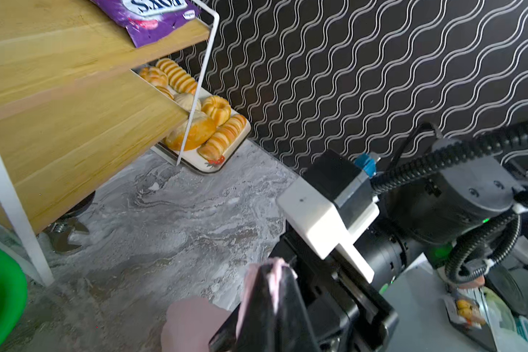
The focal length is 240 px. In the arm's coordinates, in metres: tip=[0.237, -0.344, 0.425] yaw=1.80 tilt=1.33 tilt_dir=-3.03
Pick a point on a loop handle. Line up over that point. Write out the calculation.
Loop handle: at (276, 267)
Where the gripper would land: below the image
Error right in the image ~ -0.004 m
Error up in the image ~ 0.002 m
Image right, in the arm's axes = (cos(yaw), sin(yaw)) = (cos(1.80), sin(1.80)) = (-0.227, 0.974)
Image up, in the arm's axes = (-sin(yaw), cos(yaw)) = (-0.974, -0.227)
Move = error right * image right + error up * image up = -0.004 * (-0.227, 0.974) + 0.002 * (-0.974, -0.227) = (-0.001, -0.004) m
Target = tip + move = (0.237, -0.344) + (-0.001, -0.004) = (0.236, -0.348) m
Length of the move = sqrt((-0.001)**2 + (-0.004)**2) = 0.004 m
Lined up to begin with (within 0.02 m)? 0.004 < 0.02, so yes
